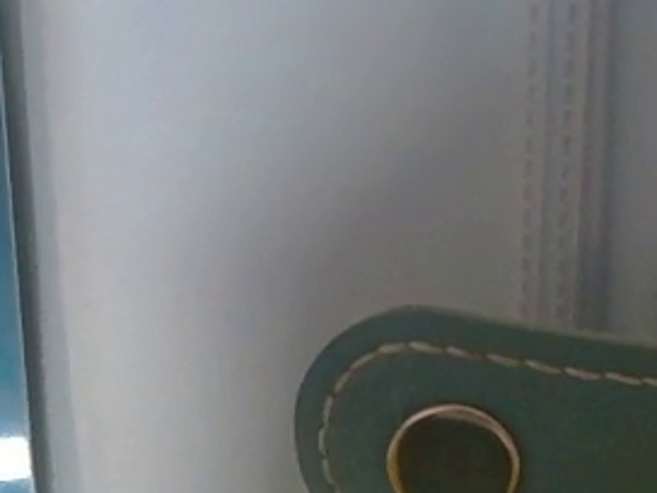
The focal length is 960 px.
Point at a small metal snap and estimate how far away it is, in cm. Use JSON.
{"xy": [452, 460], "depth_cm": 7.4}
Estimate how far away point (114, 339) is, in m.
0.103
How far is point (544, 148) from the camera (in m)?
0.080
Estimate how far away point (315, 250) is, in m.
0.090
